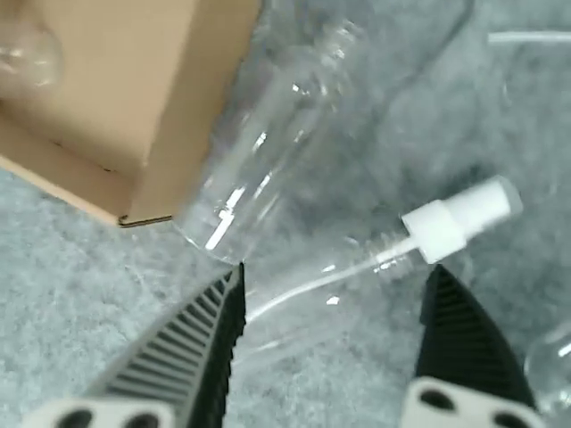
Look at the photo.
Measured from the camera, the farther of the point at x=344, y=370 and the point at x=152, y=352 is the point at x=344, y=370.
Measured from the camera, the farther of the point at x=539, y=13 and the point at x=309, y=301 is the point at x=309, y=301.
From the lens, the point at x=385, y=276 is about 18.7 centimetres away.
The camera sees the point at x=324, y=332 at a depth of 20.0 centimetres.
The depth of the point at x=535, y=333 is 17.3 centimetres.
